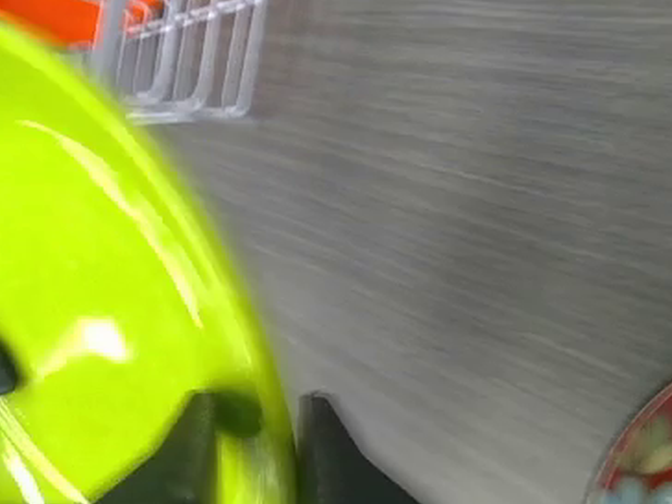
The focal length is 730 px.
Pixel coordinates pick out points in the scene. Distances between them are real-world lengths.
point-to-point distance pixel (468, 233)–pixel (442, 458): 9.4 cm
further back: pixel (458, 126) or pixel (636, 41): pixel (458, 126)
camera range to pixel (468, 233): 30.6 cm
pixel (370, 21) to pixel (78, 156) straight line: 25.4 cm
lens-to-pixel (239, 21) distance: 45.7 cm
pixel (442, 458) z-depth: 29.6 cm
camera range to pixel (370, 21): 37.2 cm
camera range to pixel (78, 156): 14.6 cm
